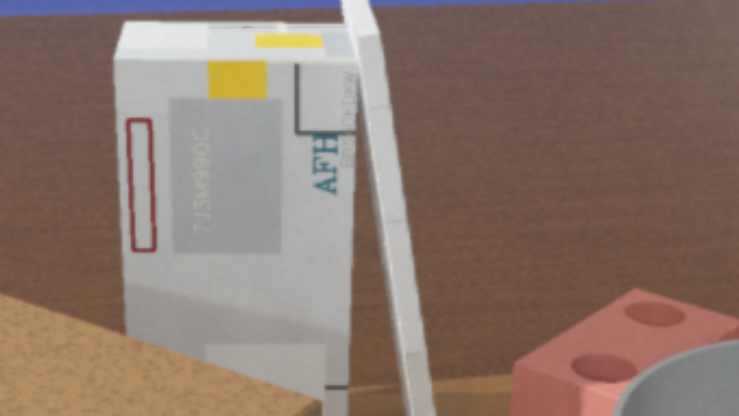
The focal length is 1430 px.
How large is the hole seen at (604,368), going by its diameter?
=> Roughly 1 inch
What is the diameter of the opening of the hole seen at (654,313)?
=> Roughly 1 inch
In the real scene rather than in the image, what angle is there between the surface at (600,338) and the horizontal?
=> Roughly 0 degrees
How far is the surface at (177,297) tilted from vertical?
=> Roughly 0 degrees
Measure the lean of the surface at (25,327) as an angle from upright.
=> Roughly 90 degrees
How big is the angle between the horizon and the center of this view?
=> Roughly 20 degrees
